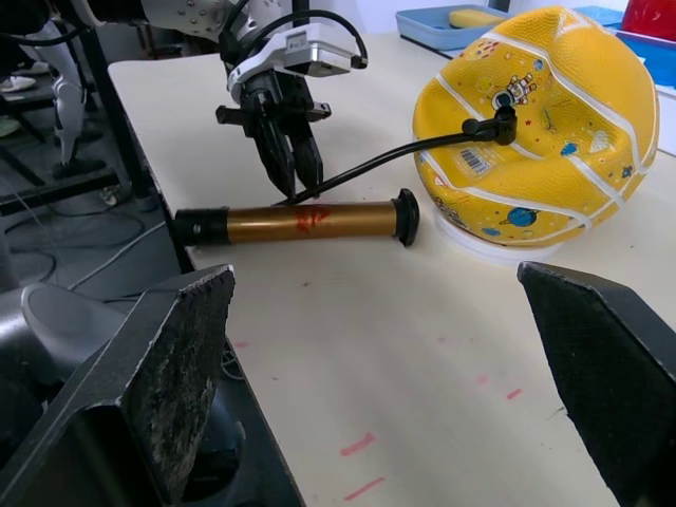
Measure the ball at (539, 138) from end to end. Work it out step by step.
Real size ≈ 16.1 cm
Edges: (485, 33), (586, 227)
Size in the image = √((586 - 485)² + (227 - 33)²) = 219 px
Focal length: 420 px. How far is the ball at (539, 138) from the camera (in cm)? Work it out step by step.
Distance = focal length · real size / size in the image = 420 · 16.1 / 219 = 30.9 cm
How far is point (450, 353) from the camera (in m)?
0.264
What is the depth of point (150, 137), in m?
0.489
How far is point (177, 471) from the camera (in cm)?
6.9
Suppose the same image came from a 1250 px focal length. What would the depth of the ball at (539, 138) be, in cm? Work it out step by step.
Distance = focal length · real size / size in the image = 1250 · 16.1 / 219 = 91.9 cm
